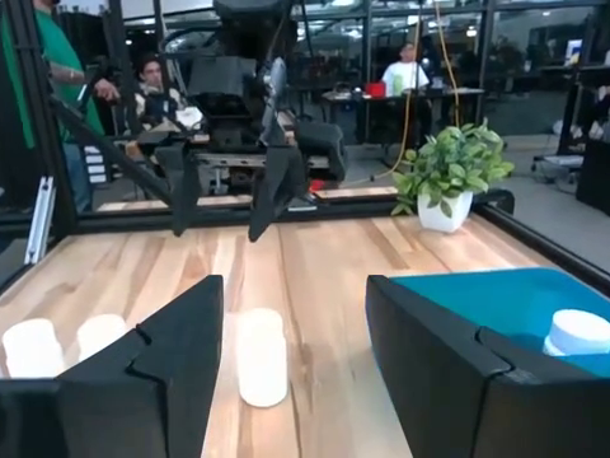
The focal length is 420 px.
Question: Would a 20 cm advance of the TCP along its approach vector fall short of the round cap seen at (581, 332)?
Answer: No.

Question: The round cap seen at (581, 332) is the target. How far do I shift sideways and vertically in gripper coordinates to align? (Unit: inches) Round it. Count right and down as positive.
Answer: 8, 5

